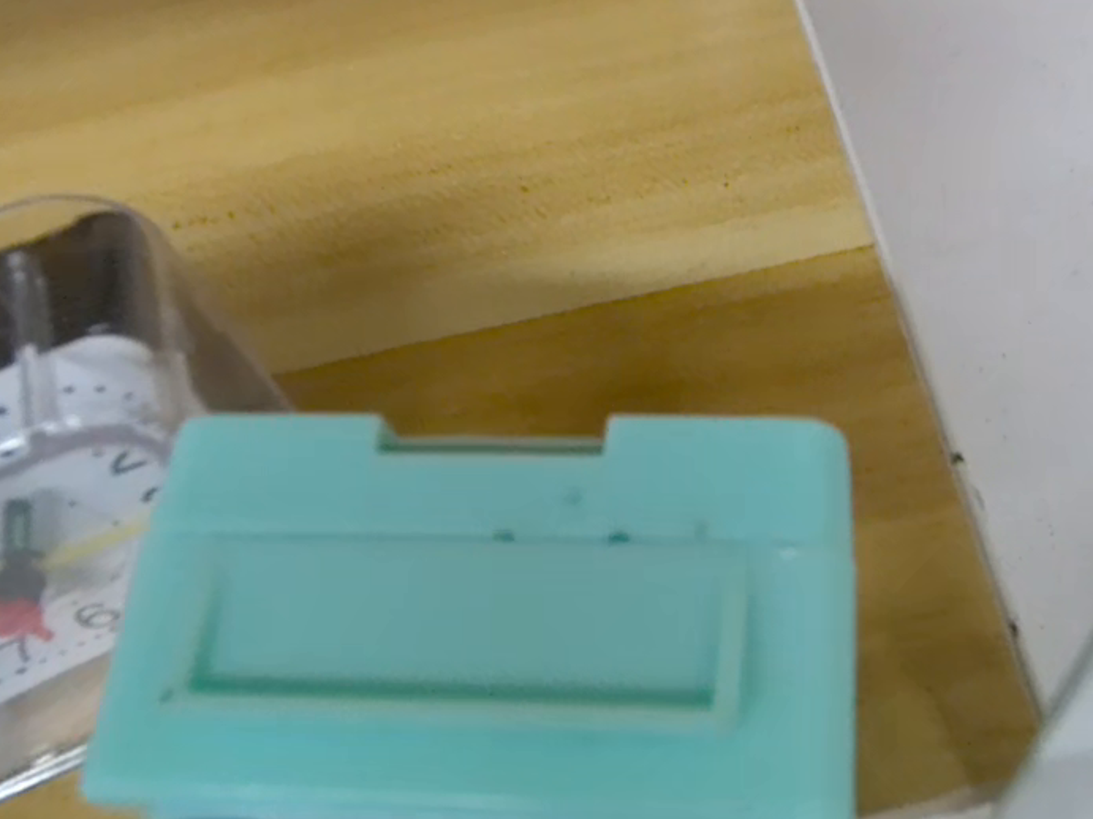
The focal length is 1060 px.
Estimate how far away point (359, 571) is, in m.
0.09
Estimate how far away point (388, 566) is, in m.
0.09
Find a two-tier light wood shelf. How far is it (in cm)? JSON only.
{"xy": [195, 89], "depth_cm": 20.8}
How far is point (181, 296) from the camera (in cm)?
12.2
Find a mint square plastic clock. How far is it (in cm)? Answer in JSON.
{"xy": [472, 645], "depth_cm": 8.5}
